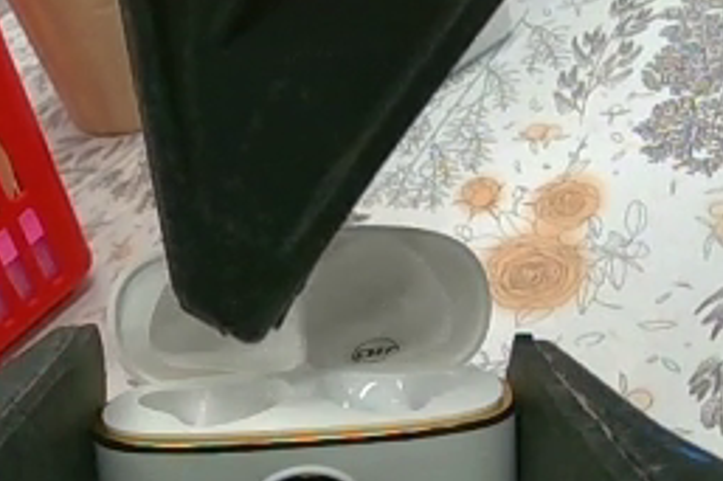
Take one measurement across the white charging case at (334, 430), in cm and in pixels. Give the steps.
True size: about 5.0 cm
Opposite edges: (99, 449), (512, 417)
Size in pixels = sqrt((512 - 99)^2 + (449 - 417)^2) = 414 px
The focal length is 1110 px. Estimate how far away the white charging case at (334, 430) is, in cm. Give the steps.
Distance = focal length * true size / size in pixels = 1110 * 5.0 / 414 = 13.4 cm
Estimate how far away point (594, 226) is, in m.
0.450
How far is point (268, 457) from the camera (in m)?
0.129
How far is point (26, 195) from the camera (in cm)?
46.5
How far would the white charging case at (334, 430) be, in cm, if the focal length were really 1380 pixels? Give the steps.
Distance = focal length * true size / size in pixels = 1380 * 5.0 / 414 = 16.7 cm
